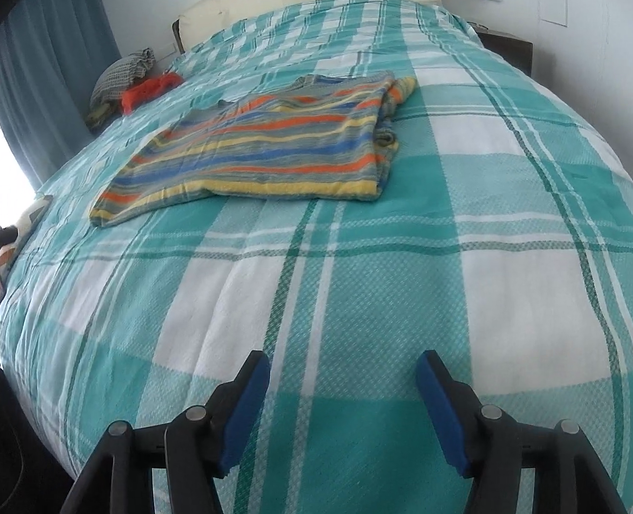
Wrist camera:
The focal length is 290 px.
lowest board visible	NO
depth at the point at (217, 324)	14 centimetres
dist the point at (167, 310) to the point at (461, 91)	35 centimetres
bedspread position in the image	(477, 241)
